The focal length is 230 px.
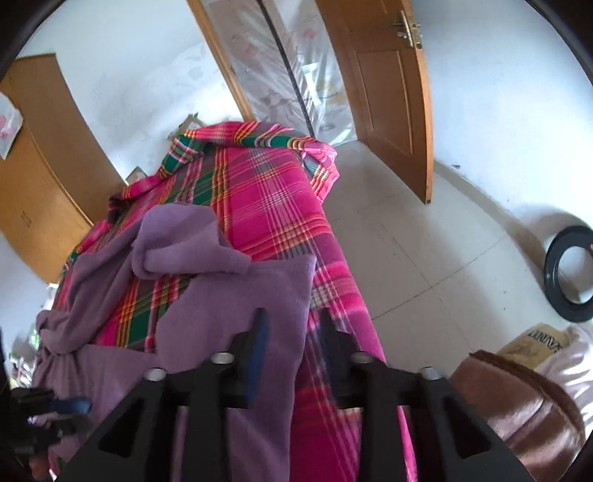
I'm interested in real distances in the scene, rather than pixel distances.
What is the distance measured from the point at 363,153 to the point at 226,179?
1575 mm

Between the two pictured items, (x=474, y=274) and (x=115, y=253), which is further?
(x=474, y=274)

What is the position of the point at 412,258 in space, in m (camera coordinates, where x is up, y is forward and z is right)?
(-0.014, 0.927, 0.521)

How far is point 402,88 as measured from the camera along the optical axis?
766mm

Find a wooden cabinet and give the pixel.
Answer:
(41, 167)

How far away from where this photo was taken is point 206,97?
1079 mm

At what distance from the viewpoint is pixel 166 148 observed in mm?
1208

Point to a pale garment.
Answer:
[563,356]

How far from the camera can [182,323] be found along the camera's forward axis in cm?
15.3

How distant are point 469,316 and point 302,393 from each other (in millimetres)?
878

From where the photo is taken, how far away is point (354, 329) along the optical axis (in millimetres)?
130

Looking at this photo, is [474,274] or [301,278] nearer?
[301,278]

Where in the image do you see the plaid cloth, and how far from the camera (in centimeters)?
(271, 208), 24.2 centimeters

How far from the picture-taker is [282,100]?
1445mm

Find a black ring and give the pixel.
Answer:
[571, 274]

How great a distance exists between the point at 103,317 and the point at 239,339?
0.816 feet

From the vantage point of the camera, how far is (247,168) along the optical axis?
13.25 inches

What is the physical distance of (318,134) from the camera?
1.720 m

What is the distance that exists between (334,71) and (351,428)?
6.596 feet

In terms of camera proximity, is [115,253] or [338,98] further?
[338,98]

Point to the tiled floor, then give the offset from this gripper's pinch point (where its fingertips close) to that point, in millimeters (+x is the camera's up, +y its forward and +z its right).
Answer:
[426,260], offset (14, 763, 578)

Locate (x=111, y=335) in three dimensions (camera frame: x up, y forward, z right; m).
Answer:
(-0.097, 0.196, -0.222)

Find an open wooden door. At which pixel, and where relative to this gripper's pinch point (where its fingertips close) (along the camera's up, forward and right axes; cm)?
(386, 85), offset (93.3, 76.8, 47.9)
